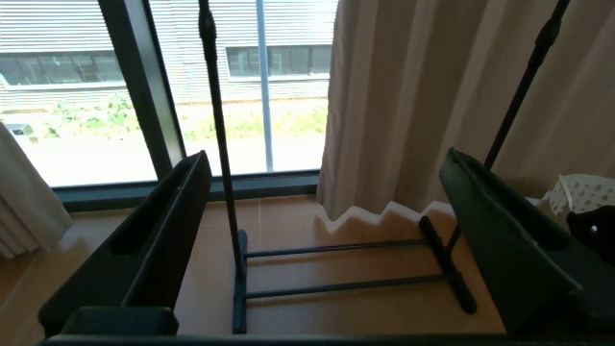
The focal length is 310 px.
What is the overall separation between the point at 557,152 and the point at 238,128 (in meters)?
1.309

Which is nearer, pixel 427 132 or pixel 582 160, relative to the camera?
pixel 427 132

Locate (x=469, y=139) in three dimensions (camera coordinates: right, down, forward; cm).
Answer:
(63.0, -12.2, 120.9)

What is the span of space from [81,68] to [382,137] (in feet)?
3.518

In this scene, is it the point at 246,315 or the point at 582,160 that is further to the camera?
the point at 582,160

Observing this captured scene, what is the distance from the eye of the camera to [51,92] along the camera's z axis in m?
1.112

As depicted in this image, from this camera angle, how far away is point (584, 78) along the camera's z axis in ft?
3.460

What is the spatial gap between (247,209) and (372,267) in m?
0.583

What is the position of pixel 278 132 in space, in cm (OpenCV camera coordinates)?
(-11.7, -16.9, 135.3)

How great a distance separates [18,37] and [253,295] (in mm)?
1112

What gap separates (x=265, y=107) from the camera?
1.273m

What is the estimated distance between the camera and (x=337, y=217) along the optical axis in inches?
51.25

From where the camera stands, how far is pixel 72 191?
4.471 feet

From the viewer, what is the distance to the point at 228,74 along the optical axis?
3.856 ft

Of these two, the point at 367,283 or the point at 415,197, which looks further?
the point at 415,197

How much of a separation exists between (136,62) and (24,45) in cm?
41.2

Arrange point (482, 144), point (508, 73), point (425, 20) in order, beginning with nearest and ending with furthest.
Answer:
point (425, 20)
point (508, 73)
point (482, 144)

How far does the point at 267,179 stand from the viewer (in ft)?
4.795

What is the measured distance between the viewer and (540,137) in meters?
1.178

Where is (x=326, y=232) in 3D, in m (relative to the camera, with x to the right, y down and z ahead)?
(0.085, 0.249, 1.303)

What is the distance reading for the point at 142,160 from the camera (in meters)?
1.338

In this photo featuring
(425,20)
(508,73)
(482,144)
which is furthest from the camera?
(482,144)

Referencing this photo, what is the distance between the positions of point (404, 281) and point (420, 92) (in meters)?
0.661
